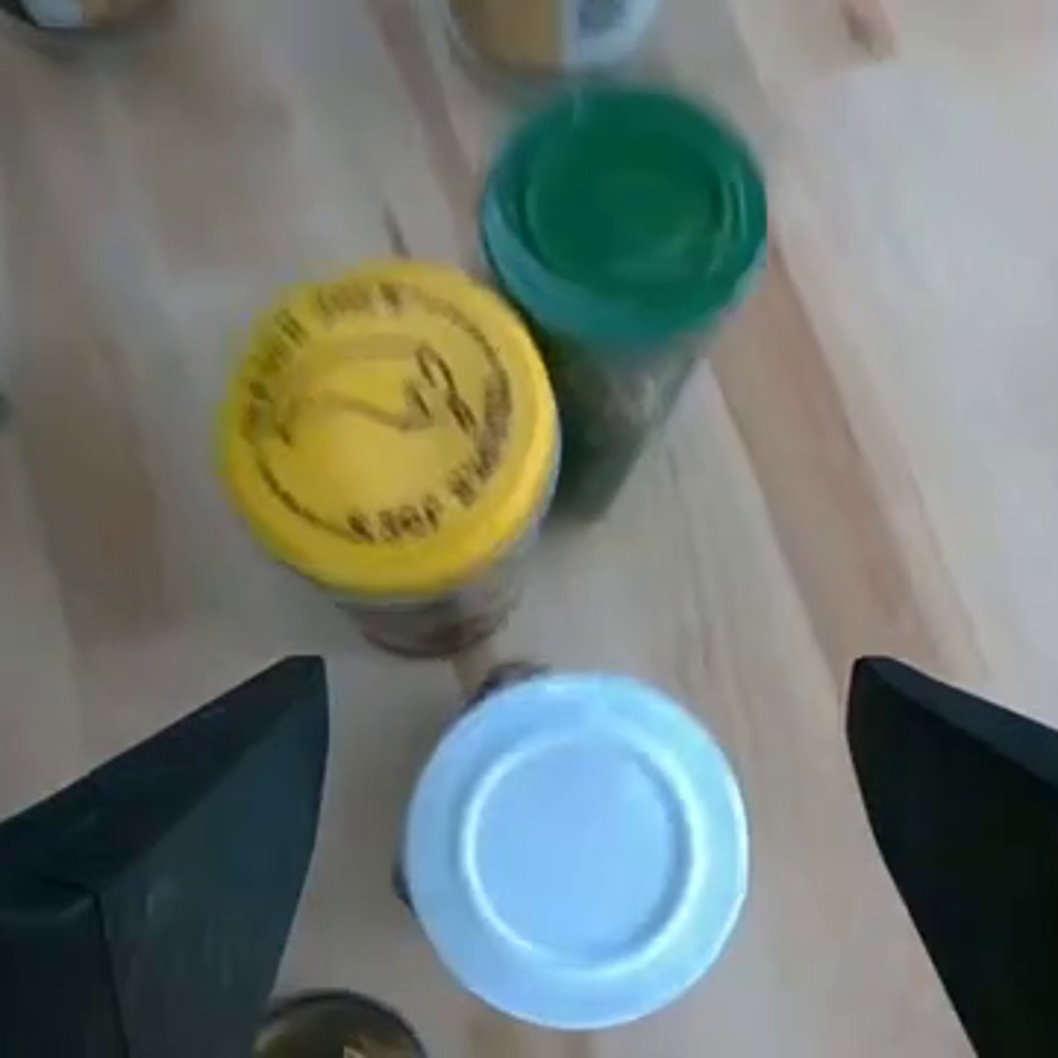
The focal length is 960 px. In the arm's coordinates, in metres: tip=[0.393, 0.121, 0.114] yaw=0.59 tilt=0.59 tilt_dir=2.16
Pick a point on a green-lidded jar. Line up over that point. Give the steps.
Green-lidded jar: at (624, 189)
Spot straight below the gripper: (582, 707)
Offset right in the picture ≈ 0.007 m
Offset up in the picture ≈ 0.077 m
Picture right, in the arm's axes = (cos(yaw), sin(yaw)) = (cos(0.59), sin(0.59)) = (0.831, 0.556)
Picture up, in the arm's axes = (-sin(yaw), cos(yaw)) = (-0.556, 0.831)
Move = offset right × picture right + offset up × picture up = 0.007 × (0.831, 0.556) + 0.077 × (-0.556, 0.831) = (-0.037, 0.068) m
Target = tip + move = (0.393, 0.121) + (-0.037, 0.068) = (0.356, 0.189) m
Length of the move = √((-0.037)² + 0.068²) = 0.077 m
Already lined up (within 0.02 m)? 0.077 ≥ 0.02, so no
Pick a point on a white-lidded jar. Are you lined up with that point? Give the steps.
White-lidded jar: at (574, 862)
Spot straight below the gripper: (582, 707)
Offset right in the picture ≈ -0.001 m
Offset up in the picture ≈ -0.020 m
Picture right, in the arm's axes = (cos(yaw), sin(yaw)) = (cos(0.59), sin(0.59)) = (0.831, 0.556)
Picture up, in the arm's axes = (-sin(yaw), cos(yaw)) = (-0.556, 0.831)
Move = offset right × picture right + offset up × picture up = -0.001 × (0.831, 0.556) + (-0.020) × (-0.556, 0.831) = (0.010, -0.017) m
Target = tip + move = (0.393, 0.121) + (0.010, -0.017) = (0.403, 0.104) m
Length of the move = √(0.010² + (-0.017)²) = 0.01972 m
Lined up (within 0.02 m)? 0.01972 < 0.02, so yes
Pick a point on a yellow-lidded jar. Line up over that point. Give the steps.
Yellow-lidded jar: at (389, 407)
Spot straight below the gripper: (582, 707)
Offset right in the picture ≈ -0.026 m
Offset up in the picture ≈ 0.042 m
Picture right, in the arm's axes = (cos(yaw), sin(yaw)) = (cos(0.59), sin(0.59)) = (0.831, 0.556)
Picture up, in the arm's axes = (-sin(yaw), cos(yaw)) = (-0.556, 0.831)
Move = offset right × picture right + offset up × picture up = -0.026 × (0.831, 0.556) + 0.042 × (-0.556, 0.831) = (-0.045, 0.020) m
Target = tip + move = (0.393, 0.121) + (-0.045, 0.020) = (0.348, 0.141) m
Length of the move = √((-0.045)² + 0.020²) = 0.049 m
Already lined up (within 0.02 m)? 0.049 ≥ 0.02, so no
